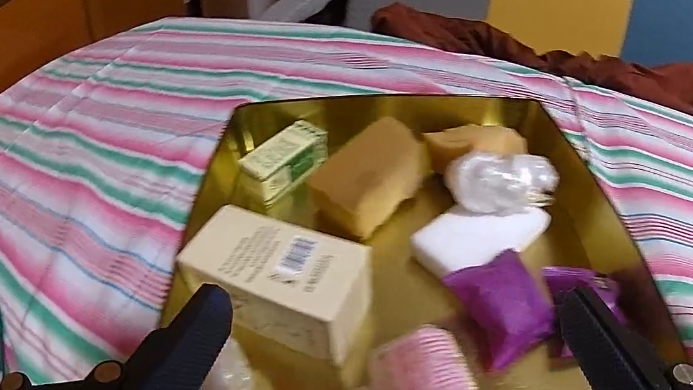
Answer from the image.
### For an observer opposite the camera and looking at it, does the purple sachet at (499, 294) appear to the right of the yellow sponge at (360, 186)?
No

### Suppose a bug flipped the camera feed horizontally. Would the purple sachet at (499, 294) then show up to the right or left of the yellow sponge?
Left

